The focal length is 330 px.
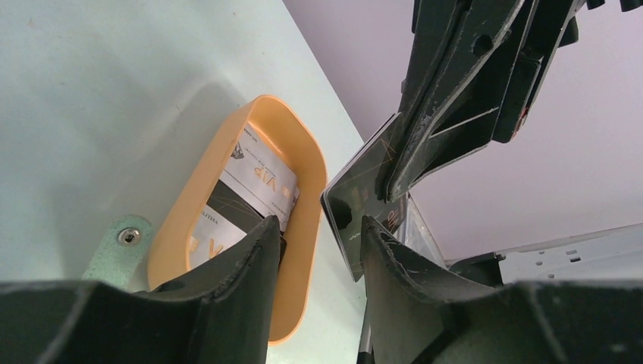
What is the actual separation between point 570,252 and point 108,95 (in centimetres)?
40.7

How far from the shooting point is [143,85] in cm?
22.1

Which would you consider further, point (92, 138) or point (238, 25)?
point (238, 25)

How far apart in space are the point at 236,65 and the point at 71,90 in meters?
0.159

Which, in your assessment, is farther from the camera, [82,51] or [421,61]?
[82,51]

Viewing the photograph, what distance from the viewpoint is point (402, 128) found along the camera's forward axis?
155mm

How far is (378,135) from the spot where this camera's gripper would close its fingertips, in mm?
47

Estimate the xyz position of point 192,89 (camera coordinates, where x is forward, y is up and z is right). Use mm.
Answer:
(257, 74, -104)

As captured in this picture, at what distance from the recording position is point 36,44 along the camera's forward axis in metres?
0.173

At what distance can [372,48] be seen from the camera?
523mm

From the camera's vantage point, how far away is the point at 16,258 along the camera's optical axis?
0.140 m

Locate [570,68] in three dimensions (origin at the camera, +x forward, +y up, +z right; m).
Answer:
(0.473, 0.168, 0.363)

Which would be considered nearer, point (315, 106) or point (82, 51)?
point (82, 51)

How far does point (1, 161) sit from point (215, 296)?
155 mm

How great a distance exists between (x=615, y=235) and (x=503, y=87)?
243 mm

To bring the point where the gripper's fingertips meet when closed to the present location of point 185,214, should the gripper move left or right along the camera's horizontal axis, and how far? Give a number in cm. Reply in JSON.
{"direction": "left", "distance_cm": 7.5}

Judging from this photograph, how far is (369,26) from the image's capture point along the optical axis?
504 mm

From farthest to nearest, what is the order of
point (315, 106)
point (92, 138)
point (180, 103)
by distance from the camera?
point (315, 106) > point (180, 103) > point (92, 138)

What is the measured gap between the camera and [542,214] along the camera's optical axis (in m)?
0.629

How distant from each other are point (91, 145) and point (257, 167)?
0.385 feet

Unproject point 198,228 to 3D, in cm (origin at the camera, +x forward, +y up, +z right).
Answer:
(20.5, -2.9, -7.9)

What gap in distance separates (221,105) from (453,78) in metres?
0.199

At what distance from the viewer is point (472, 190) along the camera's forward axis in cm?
63.9

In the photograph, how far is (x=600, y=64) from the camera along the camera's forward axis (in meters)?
0.462

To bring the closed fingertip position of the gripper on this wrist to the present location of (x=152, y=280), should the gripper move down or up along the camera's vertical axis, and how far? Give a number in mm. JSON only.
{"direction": "down", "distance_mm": 36}

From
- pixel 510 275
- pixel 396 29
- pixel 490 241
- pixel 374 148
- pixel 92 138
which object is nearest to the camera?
pixel 374 148

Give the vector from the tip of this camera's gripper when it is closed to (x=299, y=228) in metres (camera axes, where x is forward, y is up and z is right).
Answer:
(0.127, -0.021, -0.018)
